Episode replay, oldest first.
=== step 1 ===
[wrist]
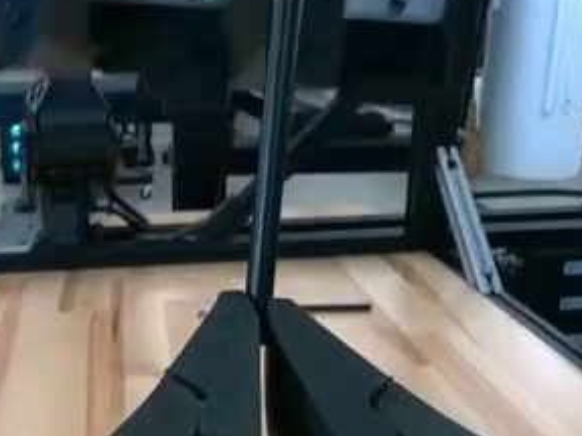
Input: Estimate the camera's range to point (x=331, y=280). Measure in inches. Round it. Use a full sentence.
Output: The estimated depth of point (x=331, y=280) from the camera is 24 inches.
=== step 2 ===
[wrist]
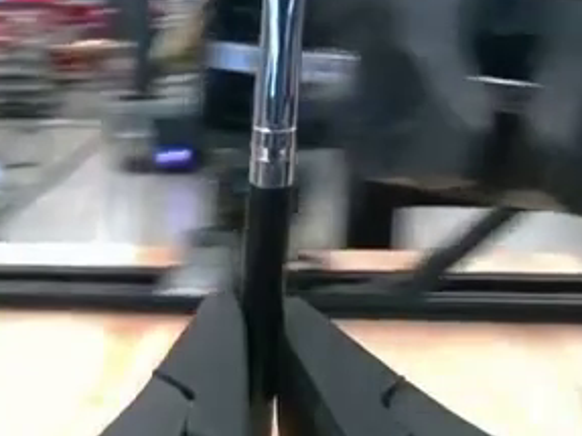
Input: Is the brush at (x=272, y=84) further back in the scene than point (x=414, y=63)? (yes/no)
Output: No
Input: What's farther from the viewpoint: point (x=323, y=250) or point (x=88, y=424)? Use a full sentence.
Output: Comparing point (x=88, y=424) and point (x=323, y=250), the more distant object is point (x=323, y=250).
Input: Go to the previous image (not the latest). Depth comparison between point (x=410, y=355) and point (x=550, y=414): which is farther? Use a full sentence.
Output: Out of point (x=410, y=355) and point (x=550, y=414), the one further from the camera is point (x=410, y=355).
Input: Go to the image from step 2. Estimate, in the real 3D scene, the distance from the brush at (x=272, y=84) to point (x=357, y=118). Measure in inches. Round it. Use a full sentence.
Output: Going straight from the brush at (x=272, y=84) to point (x=357, y=118) covers 4 inches.
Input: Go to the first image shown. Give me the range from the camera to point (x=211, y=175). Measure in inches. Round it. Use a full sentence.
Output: Point (x=211, y=175) appears at a camera distance of 38 inches.
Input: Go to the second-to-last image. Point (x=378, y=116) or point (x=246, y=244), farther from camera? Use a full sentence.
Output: Comparing how far point (x=378, y=116) and point (x=246, y=244) are from the camera, the farther is point (x=378, y=116).
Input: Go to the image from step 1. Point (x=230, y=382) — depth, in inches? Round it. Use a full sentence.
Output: Along the camera's viewing axis, point (x=230, y=382) is 3 inches out.
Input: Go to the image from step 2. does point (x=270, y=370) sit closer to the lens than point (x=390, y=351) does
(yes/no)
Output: Yes
